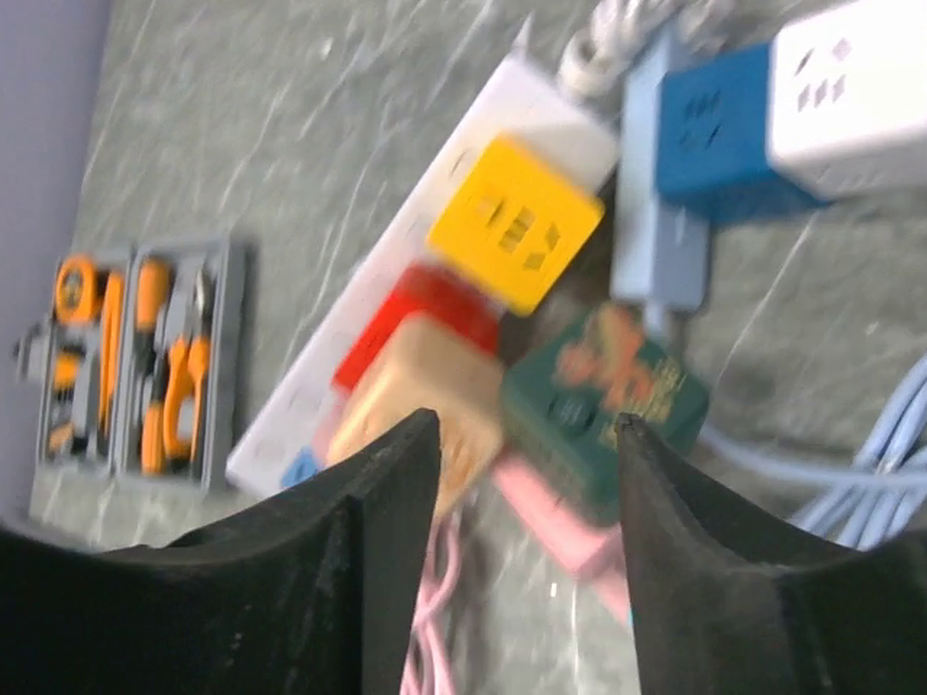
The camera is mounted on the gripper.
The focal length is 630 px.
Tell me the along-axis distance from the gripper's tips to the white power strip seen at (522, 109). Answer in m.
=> Roughly 0.212 meters.
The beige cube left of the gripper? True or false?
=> True.
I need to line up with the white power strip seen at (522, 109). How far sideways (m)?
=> Left 0.009 meters.
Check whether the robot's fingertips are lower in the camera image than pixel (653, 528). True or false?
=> False.
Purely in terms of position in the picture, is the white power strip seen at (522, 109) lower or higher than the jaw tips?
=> Higher.
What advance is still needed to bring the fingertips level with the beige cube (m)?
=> Roughly 0.065 meters.
